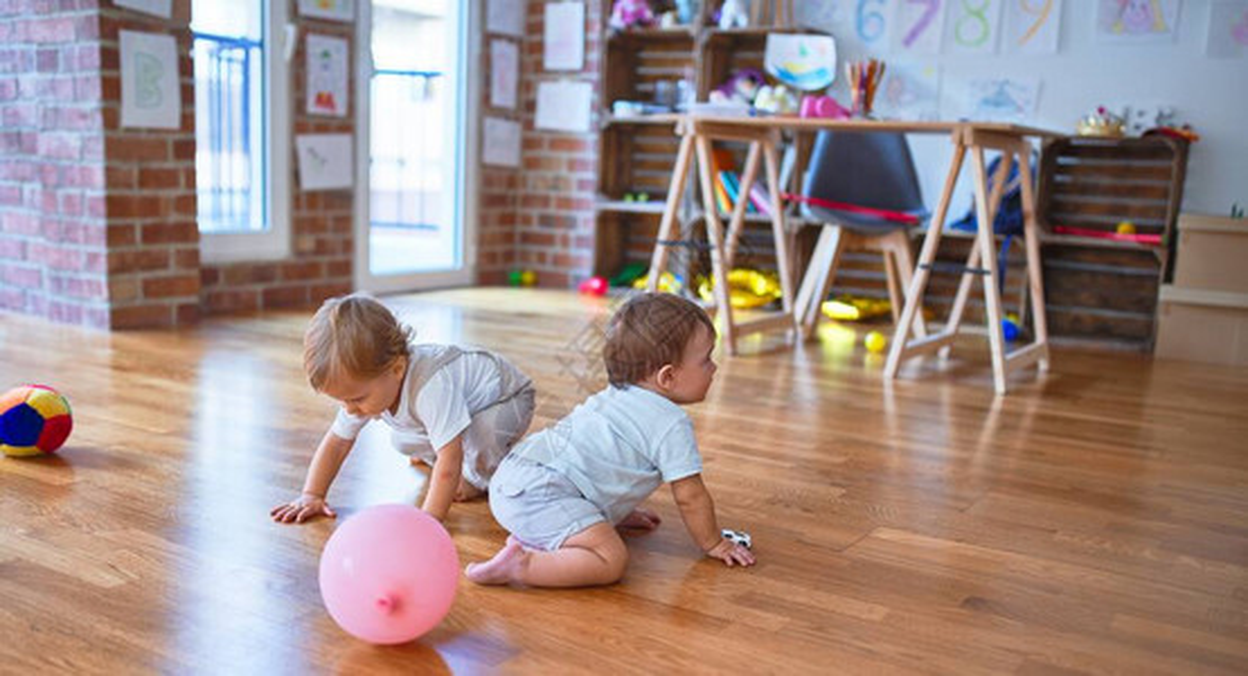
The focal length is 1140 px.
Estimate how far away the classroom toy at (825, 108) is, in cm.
319.6
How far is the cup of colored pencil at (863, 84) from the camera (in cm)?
324.8
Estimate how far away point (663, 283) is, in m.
4.211
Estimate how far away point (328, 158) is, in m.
4.062
